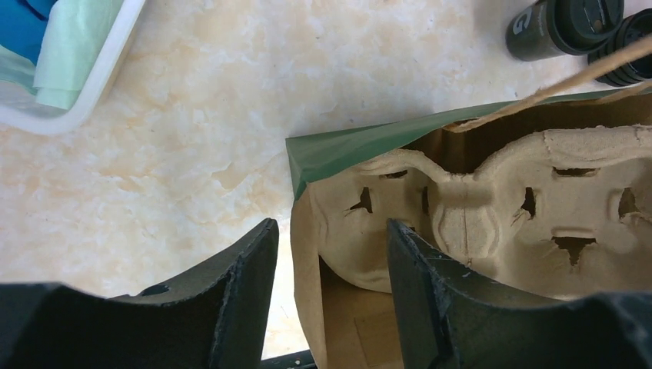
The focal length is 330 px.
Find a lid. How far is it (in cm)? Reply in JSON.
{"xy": [590, 18], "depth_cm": 35.4}
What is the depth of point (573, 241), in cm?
19.4
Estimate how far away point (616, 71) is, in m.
0.44
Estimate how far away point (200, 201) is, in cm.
40.0
